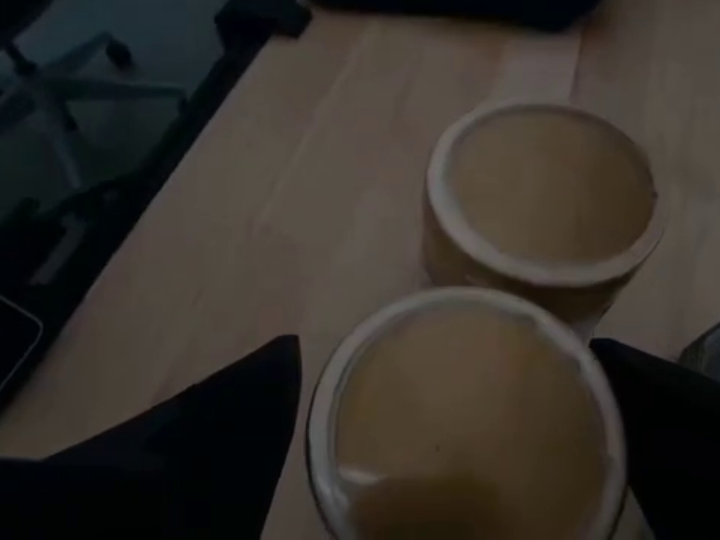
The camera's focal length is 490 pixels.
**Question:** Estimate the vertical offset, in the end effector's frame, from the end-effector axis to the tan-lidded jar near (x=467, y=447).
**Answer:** down by 0.4 cm

